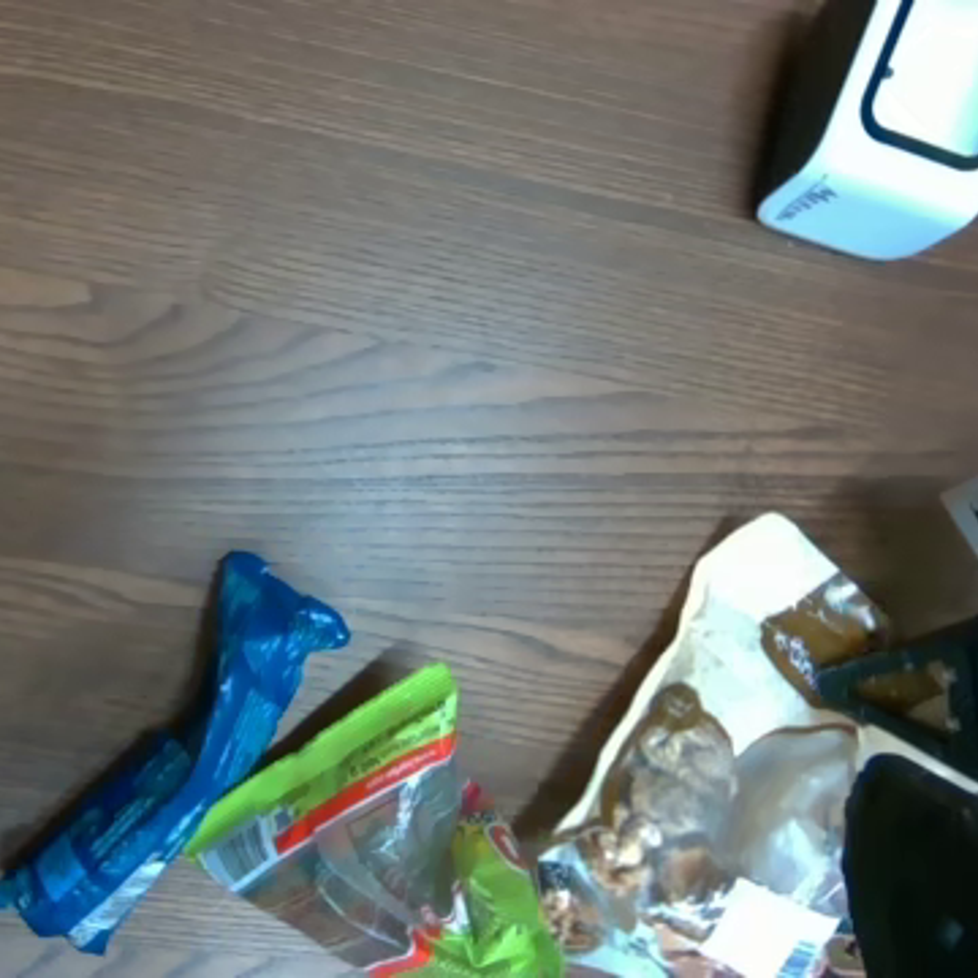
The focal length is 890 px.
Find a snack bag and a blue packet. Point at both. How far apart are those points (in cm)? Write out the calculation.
Snack bag: pixel (354, 840), depth ≈ 34.5 cm
Blue packet: pixel (77, 884), depth ≈ 34.1 cm
Gap across the image ≈ 10.9 cm
Depth gap = 34.5 − 34.1 = 0.4 cm
Distance = √(gap across the image² + depth gap²) = √(10.9² + 0.4²) = 10.9 cm
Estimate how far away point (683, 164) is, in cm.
43.7
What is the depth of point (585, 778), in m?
0.42
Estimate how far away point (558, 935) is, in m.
0.40
